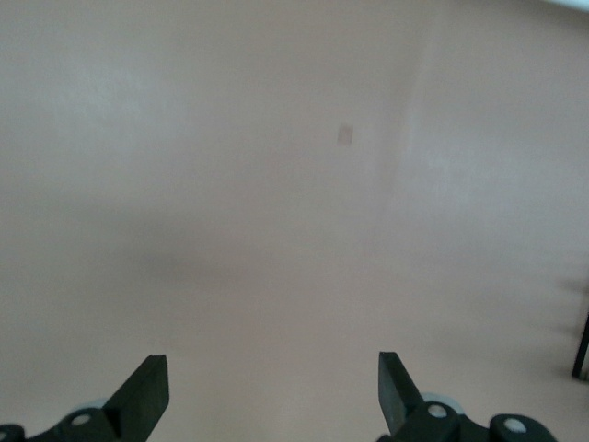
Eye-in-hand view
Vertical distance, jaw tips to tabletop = 0.43 meters
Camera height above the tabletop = 0.59 meters
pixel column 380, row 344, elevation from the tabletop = 0.00 meters
